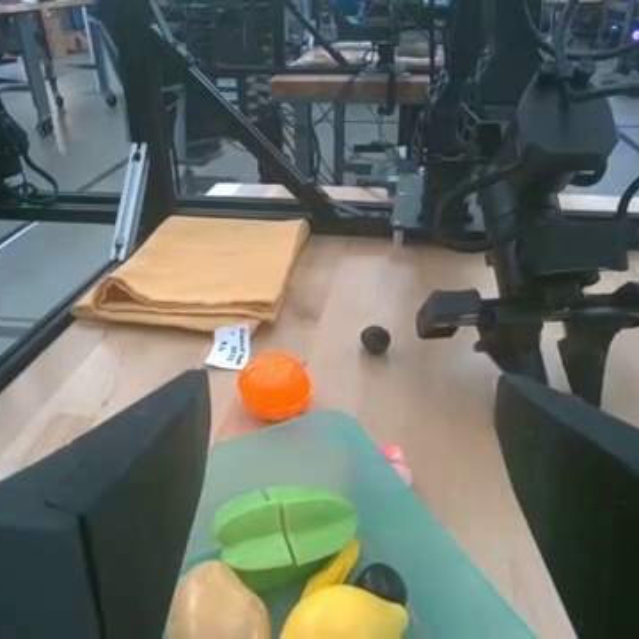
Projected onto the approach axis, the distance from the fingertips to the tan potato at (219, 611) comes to 92 mm.
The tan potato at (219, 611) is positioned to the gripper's left.
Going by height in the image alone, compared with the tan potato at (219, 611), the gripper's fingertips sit higher.
